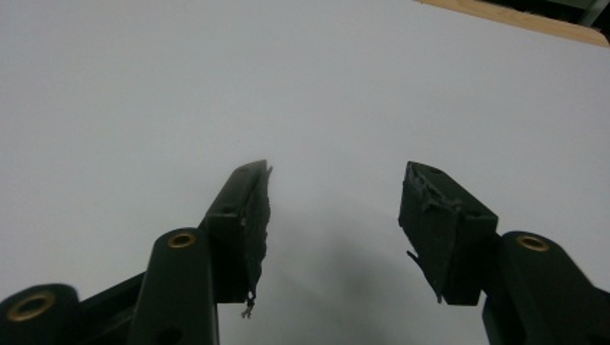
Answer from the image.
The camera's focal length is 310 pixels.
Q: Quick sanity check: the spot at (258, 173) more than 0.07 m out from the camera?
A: Yes
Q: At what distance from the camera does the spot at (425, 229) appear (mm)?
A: 82
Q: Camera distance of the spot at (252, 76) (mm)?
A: 237
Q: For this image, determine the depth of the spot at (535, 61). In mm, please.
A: 278
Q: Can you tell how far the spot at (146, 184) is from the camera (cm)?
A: 17.2
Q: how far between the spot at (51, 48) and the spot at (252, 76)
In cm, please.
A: 16.3
